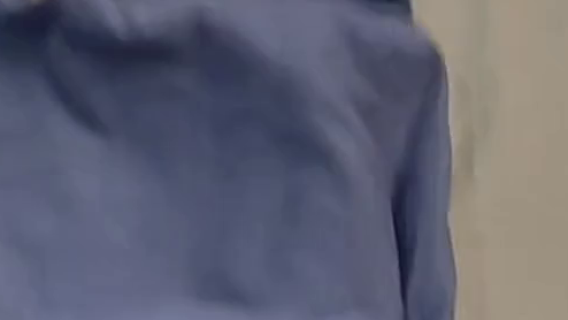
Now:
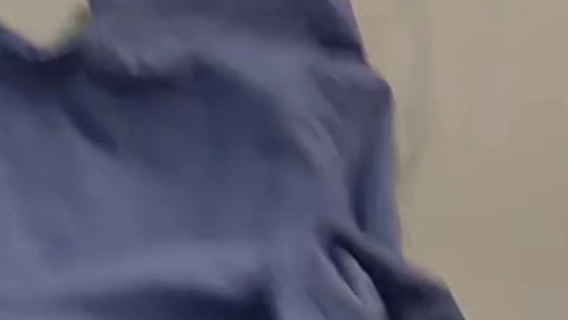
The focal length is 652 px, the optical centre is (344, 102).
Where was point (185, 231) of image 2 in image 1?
[185, 255]
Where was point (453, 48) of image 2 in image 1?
out of view
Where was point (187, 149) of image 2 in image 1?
[189, 140]
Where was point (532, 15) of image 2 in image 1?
out of view
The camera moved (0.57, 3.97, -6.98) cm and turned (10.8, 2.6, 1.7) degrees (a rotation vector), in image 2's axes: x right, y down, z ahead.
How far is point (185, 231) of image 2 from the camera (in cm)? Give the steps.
Match in image 1: (185, 255)
Lens distortion: too large to triangulate
Estimated depth ≈ 27.5 cm
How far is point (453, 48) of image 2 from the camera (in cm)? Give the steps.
Match in image 1: out of view, so can't triangulate
Estimated depth ≈ 41.2 cm
